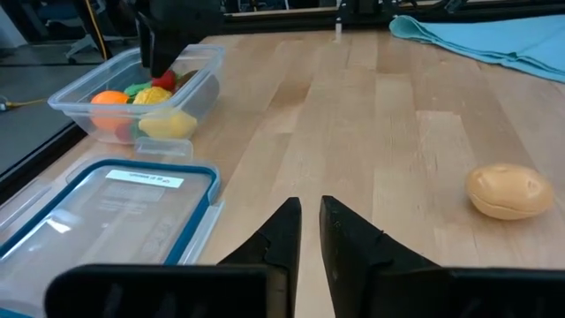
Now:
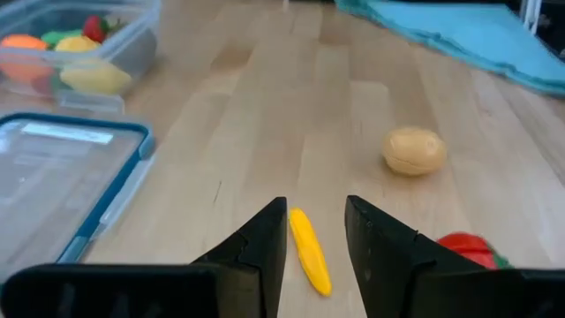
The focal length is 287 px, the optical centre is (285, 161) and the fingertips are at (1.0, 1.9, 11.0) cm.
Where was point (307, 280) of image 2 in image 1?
out of view
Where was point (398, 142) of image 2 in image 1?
[488, 182]
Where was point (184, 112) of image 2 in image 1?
[247, 153]
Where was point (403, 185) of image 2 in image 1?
[497, 233]
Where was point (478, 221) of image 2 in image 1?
out of view
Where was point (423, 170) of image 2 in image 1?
[523, 216]
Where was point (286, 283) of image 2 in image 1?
out of view
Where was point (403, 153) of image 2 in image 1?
[495, 195]
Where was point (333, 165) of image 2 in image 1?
[408, 207]
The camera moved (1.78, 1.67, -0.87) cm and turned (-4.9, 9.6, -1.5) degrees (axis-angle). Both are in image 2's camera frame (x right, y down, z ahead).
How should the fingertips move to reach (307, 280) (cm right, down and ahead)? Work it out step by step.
Match in image 1: out of view, so can't triangulate
Estimated depth ~ 19.5 cm
Right of the camera = (x - centre x) * depth / focal length = (307 - 285) * 19.5 / 287 = 1.5 cm
Down from the camera = (y - centre y) * depth / focal length = (280 - 161) * 19.5 / 287 = 8.1 cm
Offset = (right, down, depth) - fingertips = (1.5, 8.1, 19.5) - (1.0, 1.9, 11.0) = (0.5, 6.2, 8.5) cm
If I closed now, would that point be between the fingertips? no
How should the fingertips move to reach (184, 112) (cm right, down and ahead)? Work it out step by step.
Match in image 1: (247, 153)
Lens distortion: small
Corrected for the turn = (247, 153) rotated by (4.9, -9.6, 1.5) degrees = (197, 126)
Parallax in y = 126 - 112 = 14 px
Pixels from centre = 126 - 161 = -35 px
Depth = (focal length * move down - pixels from centre * move ahead) / parallax = (287 * 1.67 - (-35) * (-0.87)) / 14 = (479.29 - 30.45) / 14 = 448.84 / 14 = 32.1 cm
Right of the camera = (x - centre x) * depth / focal length = (184 - 285) * 32.1 / 287 = -11.3 cm
Down from the camera = (y - centre y) * depth / focal length = (112 - 161) * 32.1 / 287 = -5.5 cm
Offset = (right, down, depth) - fingertips = (-11.3, -5.5, 32.1) - (1.0, 1.9, 11.0) = (-12.3, -7.4, 21.1) cm
If I closed now, would that point be between the fingertips? no
